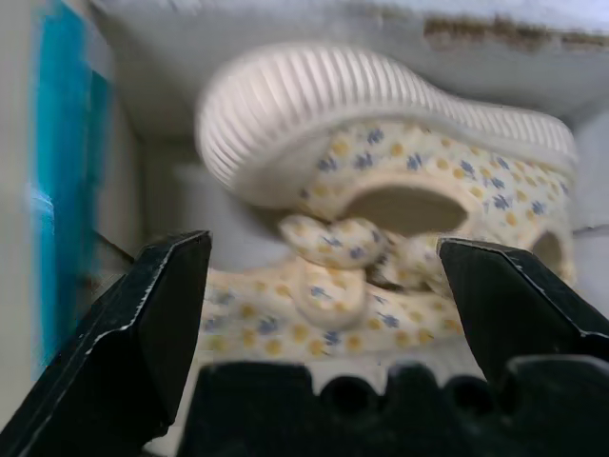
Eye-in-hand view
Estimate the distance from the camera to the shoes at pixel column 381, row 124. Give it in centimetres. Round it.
Approx. 12 centimeters.

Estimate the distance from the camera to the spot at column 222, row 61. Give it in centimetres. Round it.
Approx. 13 centimeters.

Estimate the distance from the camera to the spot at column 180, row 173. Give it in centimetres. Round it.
Approx. 17 centimeters.

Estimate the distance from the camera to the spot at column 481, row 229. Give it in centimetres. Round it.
Approx. 13 centimeters.

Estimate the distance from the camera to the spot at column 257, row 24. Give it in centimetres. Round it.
Approx. 12 centimeters.

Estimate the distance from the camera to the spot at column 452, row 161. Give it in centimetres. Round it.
Approx. 13 centimeters.

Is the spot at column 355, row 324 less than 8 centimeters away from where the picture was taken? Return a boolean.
False

